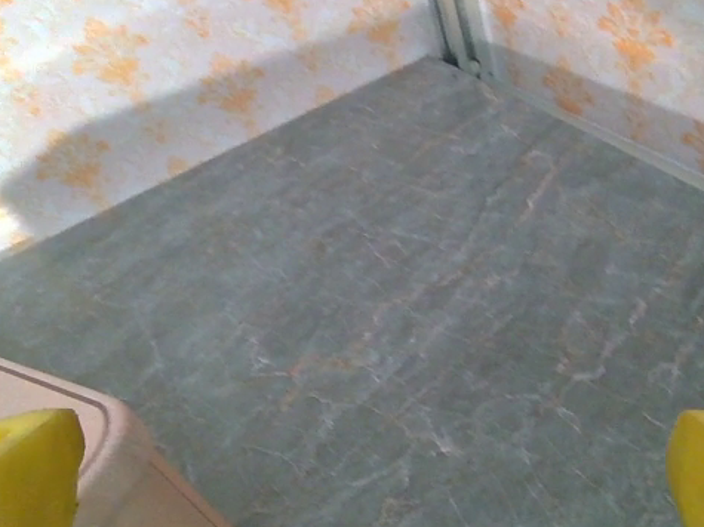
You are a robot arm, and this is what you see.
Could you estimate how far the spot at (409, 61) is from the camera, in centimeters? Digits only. 52.6
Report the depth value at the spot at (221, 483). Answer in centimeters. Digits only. 23.9
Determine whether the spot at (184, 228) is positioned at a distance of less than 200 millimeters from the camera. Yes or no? no
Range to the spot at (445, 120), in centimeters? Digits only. 39.7
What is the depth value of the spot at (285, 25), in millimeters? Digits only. 475
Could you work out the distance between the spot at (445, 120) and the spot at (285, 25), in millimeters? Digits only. 175
